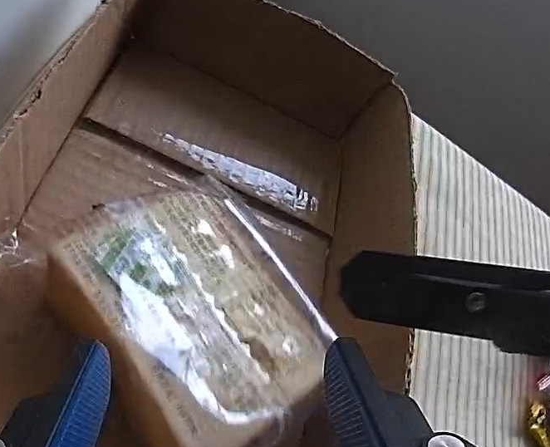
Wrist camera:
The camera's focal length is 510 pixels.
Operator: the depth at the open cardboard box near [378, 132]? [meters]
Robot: approximately 0.299 metres
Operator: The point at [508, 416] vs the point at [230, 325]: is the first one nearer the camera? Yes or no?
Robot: no
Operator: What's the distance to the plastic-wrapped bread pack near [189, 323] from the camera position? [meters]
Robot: approximately 0.182 metres
